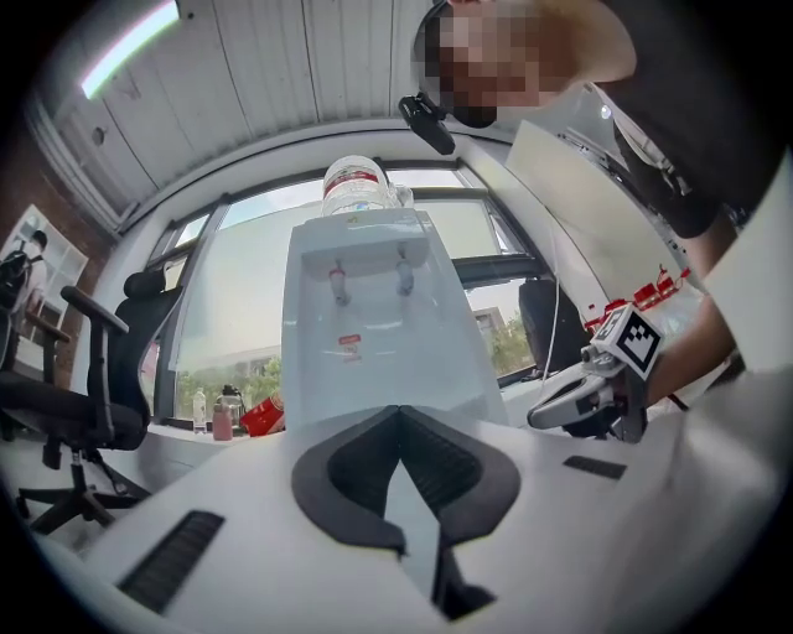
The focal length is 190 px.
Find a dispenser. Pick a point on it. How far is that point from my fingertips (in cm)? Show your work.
Where the fingertips would meet: at (406, 401), depth ≈ 11.0 cm
Dispenser: at (372, 336), depth ≈ 27.2 cm
Forward = object depth − fingertip depth = 27.2 − 11.0 = 16.2 cm
Right of the fingertips ≈ -3.9 cm
Down from the fingertips ≈ -2.4 cm
Straight-line distance = √(forward² + right² + down²) = √(16.2² + (-3.9)² + (-2.4)²) = 16.8 cm
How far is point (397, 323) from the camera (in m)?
0.283
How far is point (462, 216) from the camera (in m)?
1.360
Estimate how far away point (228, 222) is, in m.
1.333
